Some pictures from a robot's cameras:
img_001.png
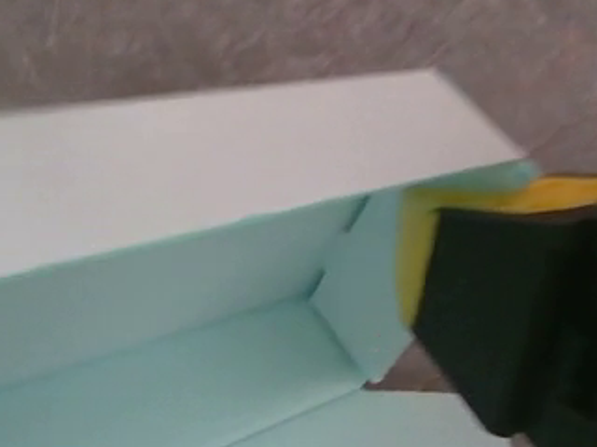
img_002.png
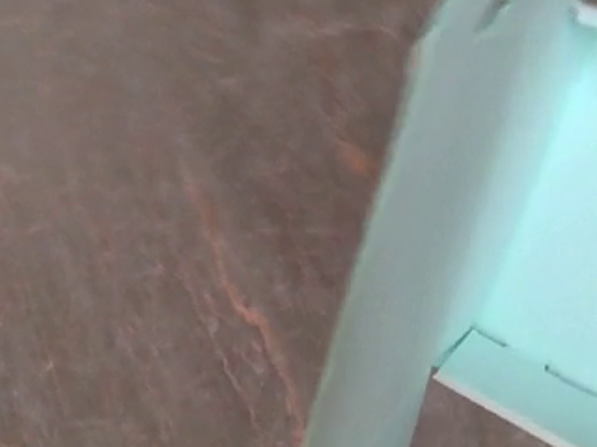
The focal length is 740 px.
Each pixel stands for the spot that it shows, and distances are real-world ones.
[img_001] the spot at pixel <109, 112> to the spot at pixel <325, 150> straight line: 46mm
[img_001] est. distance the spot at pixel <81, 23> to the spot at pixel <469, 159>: 171mm
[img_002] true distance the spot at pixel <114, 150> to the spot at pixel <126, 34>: 68mm
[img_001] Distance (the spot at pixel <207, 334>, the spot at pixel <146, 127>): 108mm
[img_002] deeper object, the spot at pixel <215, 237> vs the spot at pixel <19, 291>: The spot at pixel <19, 291>
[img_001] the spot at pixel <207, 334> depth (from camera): 235mm
